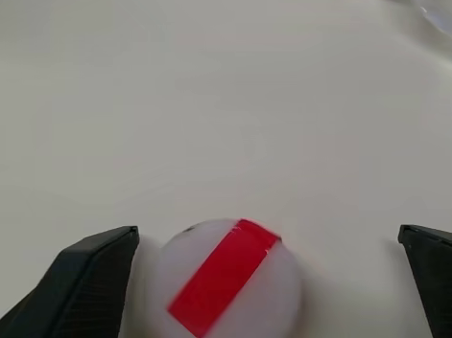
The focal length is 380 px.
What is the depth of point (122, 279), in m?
0.08
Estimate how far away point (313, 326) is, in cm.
9.4
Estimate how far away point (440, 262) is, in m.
0.08
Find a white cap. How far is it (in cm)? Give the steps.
Pixel: (228, 296)
Edge pixels: (157, 259), (292, 331)
Size in the image = sqrt((292 - 157)**2 + (331 - 259)**2) = 153 px
Actual size ~ 3.5 cm
Distance from the camera = focal length * actual size / size in the image = 380 * 3.5 / 153 = 8.7 cm
